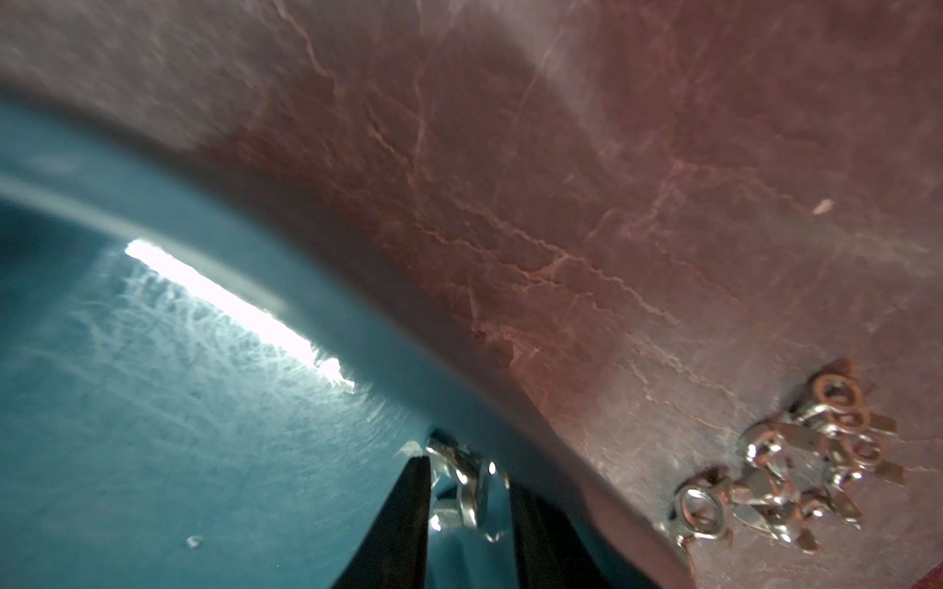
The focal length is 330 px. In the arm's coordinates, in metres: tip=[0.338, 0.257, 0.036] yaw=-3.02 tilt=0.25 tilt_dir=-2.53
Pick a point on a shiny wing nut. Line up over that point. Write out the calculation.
Shiny wing nut: pixel (462, 490)
Spot straight below the gripper: (451, 413)
Error right in the picture ~ 0.001 m
Error up in the picture ~ -0.021 m
Picture right, in the arm's axes = (cos(yaw), sin(yaw)) = (cos(-3.02), sin(-3.02)) = (-0.993, -0.121)
Picture up, in the arm's axes = (-sin(yaw), cos(yaw)) = (0.121, -0.993)
Move = error right * picture right + error up * picture up = 0.001 * (-0.993, -0.121) + (-0.021) * (0.121, -0.993) = (-0.004, 0.021) m
New position = tip + move = (0.338, 0.257) + (-0.004, 0.021) = (0.334, 0.278) m
Distance to move = sqrt((-0.004)**2 + 0.021**2) = 0.021 m
Lined up to begin with (within 0.02 m)? 0.021 >= 0.02, so no
